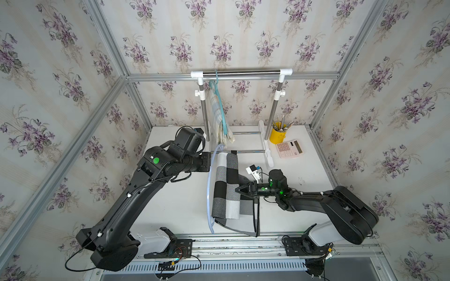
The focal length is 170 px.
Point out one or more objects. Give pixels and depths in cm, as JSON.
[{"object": "pink calculator", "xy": [292, 148], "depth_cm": 108.0}, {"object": "yellow pen holder cup", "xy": [278, 133], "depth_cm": 105.5}, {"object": "aluminium base rail", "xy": [236, 248], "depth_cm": 76.0}, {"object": "white and steel clothes rack", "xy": [199, 75], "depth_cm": 73.9}]
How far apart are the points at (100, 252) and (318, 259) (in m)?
0.779
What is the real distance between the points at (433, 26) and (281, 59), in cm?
54.0
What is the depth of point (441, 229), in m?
0.551
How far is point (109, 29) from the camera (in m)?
0.789
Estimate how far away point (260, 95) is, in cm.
110.4
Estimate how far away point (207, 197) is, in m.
0.632
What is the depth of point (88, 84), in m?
0.728
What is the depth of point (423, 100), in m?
0.605
